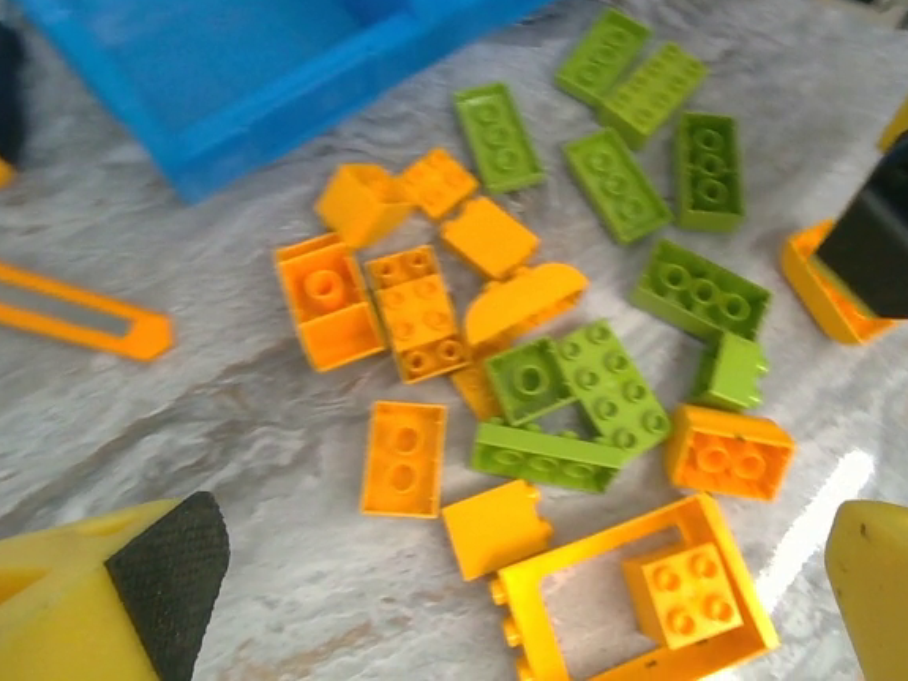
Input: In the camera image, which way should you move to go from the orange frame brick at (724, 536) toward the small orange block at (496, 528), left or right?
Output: Left.
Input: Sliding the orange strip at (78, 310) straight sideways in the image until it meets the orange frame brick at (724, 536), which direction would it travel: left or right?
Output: Right.
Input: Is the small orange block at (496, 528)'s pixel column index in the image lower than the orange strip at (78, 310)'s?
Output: No.
